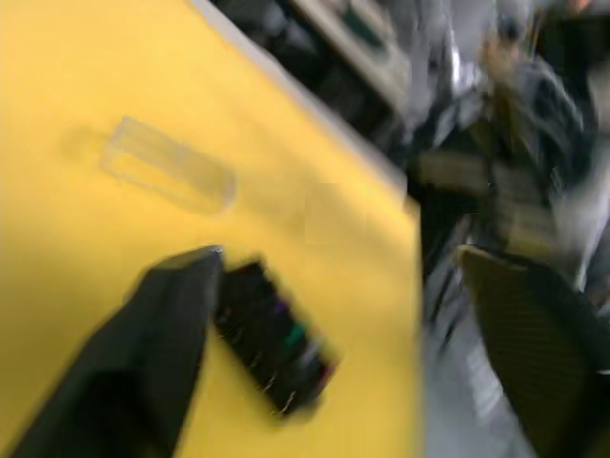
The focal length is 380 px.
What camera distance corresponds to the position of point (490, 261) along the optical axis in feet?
0.28

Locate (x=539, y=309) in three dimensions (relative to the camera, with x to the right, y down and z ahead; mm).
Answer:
(42, 14, 68)

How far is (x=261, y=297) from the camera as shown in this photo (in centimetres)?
23.3

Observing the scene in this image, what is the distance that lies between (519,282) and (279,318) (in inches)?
6.84

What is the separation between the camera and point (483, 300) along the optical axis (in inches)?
3.55

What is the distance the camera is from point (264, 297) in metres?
0.23

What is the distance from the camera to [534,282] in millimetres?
71

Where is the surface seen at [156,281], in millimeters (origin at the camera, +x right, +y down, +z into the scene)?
(-28, 9, 71)

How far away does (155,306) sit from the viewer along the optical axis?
0.07 meters

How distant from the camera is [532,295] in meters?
0.07

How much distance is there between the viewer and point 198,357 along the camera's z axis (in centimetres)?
8.6

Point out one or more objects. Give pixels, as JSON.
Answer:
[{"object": "fuse box", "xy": [272, 347]}, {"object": "clear cover", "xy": [166, 176]}]
